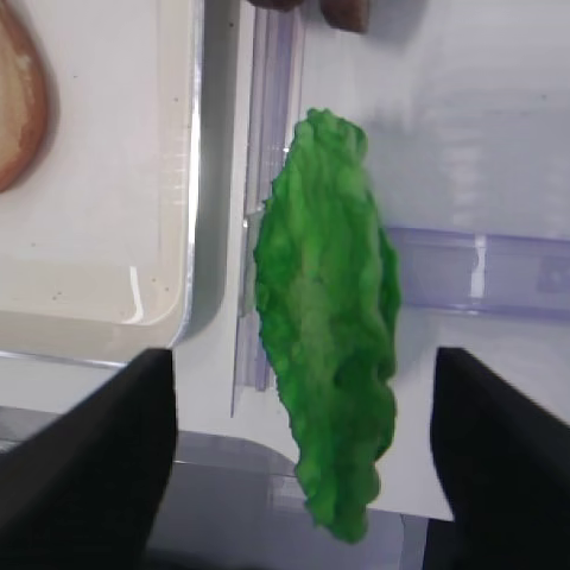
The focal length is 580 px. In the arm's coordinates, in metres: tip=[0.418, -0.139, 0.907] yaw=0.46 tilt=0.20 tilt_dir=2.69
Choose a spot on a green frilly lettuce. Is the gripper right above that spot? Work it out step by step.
Green frilly lettuce: at (323, 254)
Going straight down, the gripper lands at: (318, 328)
Gap right in the picture ≈ 0.001 m
Gap up in the picture ≈ 0.021 m
Picture right, in the arm's axes = (cos(yaw), sin(yaw)) = (cos(0.46), sin(0.46)) = (0.896, 0.444)
Picture up, in the arm's axes = (-sin(yaw), cos(yaw)) = (-0.444, 0.896)
Move = gap right * picture right + gap up * picture up = 0.001 * (0.896, 0.444) + 0.021 * (-0.444, 0.896) = (-0.008, 0.019) m
New position = tip + move = (0.418, -0.139) + (-0.008, 0.019) = (0.410, -0.120) m
Length of the move = sqrt((-0.008)^2 + 0.019^2) = 0.021 m
Lined up (within 0.02 m)? 0.021 >= 0.02, so no
